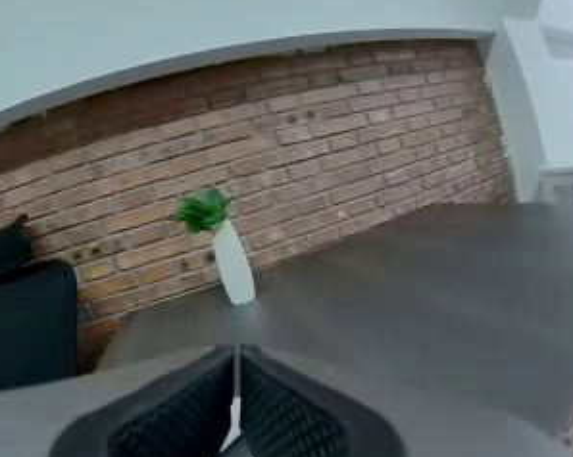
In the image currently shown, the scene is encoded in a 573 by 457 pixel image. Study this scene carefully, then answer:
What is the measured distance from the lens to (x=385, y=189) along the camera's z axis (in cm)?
108.6

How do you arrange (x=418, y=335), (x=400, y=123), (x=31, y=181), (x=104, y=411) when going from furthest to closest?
1. (x=400, y=123)
2. (x=31, y=181)
3. (x=418, y=335)
4. (x=104, y=411)

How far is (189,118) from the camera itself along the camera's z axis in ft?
2.754

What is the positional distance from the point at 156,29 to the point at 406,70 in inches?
38.79

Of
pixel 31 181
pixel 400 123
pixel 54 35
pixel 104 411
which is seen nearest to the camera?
pixel 104 411

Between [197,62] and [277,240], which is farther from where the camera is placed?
[277,240]

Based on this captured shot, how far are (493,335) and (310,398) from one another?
1.289 ft

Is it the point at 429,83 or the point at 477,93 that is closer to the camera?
the point at 429,83

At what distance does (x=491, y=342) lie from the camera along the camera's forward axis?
336mm

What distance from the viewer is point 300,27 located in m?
0.799

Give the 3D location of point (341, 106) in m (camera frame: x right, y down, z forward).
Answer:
(0.208, -0.439, 1.007)

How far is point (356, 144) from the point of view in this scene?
1.036 m

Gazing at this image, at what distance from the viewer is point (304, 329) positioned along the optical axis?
20.18 inches

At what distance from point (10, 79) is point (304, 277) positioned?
39.75 inches

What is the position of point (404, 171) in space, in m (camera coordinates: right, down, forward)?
(0.468, -0.216, 1.113)

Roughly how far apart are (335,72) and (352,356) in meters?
0.963

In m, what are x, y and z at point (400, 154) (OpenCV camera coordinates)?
(0.453, -0.282, 1.103)

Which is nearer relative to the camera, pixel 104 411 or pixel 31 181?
pixel 104 411

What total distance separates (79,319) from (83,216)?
0.341m

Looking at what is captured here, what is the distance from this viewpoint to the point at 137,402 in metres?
0.067

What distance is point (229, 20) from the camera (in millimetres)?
724

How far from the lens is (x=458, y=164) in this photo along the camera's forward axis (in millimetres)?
1216

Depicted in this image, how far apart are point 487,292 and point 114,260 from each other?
930mm
